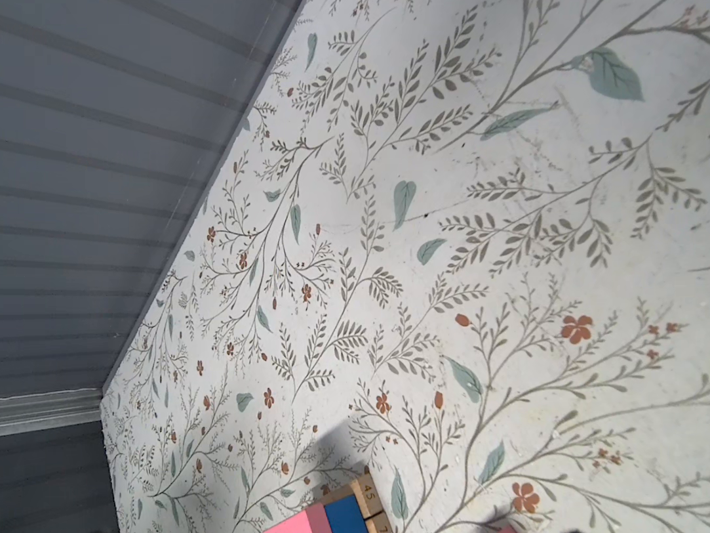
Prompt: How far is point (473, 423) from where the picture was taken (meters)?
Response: 0.260 m

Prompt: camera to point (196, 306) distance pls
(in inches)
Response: 20.5 in

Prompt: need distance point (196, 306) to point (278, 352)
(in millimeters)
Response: 173 mm

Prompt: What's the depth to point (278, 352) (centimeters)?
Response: 39.9 cm

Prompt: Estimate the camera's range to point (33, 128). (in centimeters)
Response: 41.2 cm

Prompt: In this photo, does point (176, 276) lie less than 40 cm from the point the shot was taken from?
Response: no

